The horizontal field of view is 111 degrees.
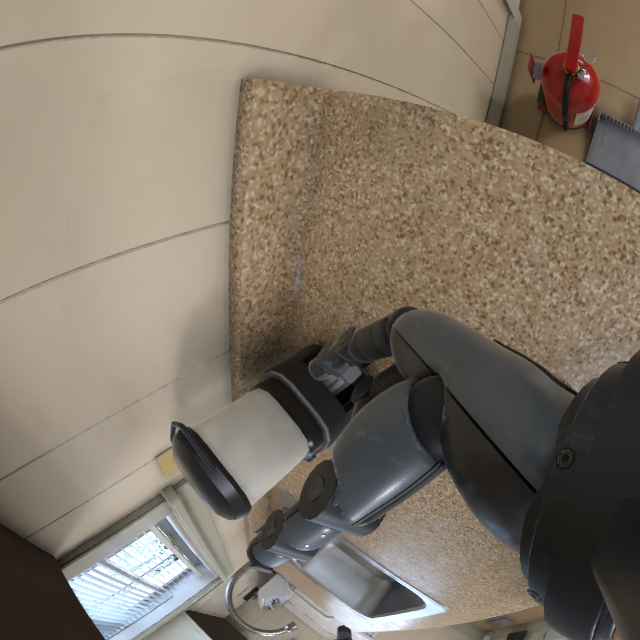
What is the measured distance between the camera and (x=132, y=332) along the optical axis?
28.9cm

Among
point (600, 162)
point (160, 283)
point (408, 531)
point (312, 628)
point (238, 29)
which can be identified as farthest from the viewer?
point (312, 628)

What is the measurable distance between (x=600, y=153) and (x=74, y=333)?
1.267m

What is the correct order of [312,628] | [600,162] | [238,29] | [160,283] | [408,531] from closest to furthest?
[238,29]
[160,283]
[408,531]
[600,162]
[312,628]

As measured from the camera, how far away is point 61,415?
252 millimetres

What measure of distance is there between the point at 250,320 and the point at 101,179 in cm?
24.1

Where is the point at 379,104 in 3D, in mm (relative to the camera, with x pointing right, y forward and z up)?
(53, 250, 193)

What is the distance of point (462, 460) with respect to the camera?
0.205 feet

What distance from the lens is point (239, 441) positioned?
0.998 feet

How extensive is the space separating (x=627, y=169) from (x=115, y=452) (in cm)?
137.0

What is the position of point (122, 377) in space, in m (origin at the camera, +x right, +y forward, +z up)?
(-0.207, 0.302, -0.060)

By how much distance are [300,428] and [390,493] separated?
27.1cm

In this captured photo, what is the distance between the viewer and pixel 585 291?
20.0cm

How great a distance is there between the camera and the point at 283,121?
27.6cm

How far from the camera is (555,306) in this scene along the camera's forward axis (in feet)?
0.727

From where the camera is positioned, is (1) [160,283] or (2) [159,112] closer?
(2) [159,112]

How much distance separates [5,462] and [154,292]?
0.249m

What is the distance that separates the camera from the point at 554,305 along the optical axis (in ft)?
0.728

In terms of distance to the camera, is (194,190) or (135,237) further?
(194,190)

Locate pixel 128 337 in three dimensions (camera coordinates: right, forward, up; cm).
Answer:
(-18.8, 28.8, -1.7)

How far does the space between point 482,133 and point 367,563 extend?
133.8 cm

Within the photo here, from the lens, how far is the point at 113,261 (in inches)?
9.42

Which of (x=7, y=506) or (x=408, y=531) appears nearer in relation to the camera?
(x=7, y=506)
